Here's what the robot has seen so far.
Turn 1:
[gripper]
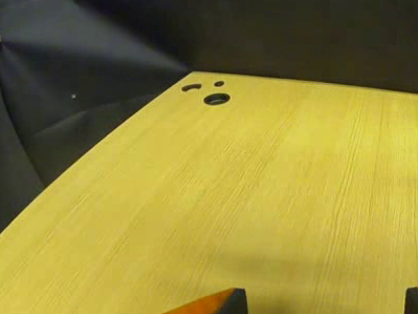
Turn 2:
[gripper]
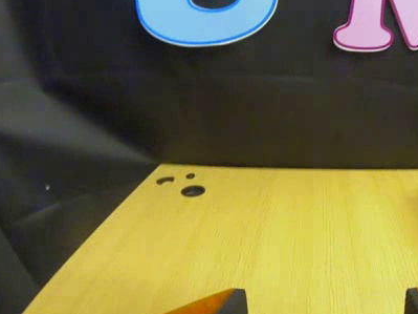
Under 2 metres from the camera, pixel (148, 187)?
yep
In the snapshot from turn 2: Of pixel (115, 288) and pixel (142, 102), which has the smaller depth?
pixel (115, 288)
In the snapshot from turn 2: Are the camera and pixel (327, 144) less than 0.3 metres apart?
nope
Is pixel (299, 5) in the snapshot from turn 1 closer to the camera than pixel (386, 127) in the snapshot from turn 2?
yep
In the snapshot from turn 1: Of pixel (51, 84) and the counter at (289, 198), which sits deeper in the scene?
pixel (51, 84)
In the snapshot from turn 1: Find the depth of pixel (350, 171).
approximately 0.432 metres
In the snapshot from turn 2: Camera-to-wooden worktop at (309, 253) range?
approximately 0.490 metres
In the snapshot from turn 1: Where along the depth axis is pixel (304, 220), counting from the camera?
approximately 0.380 metres
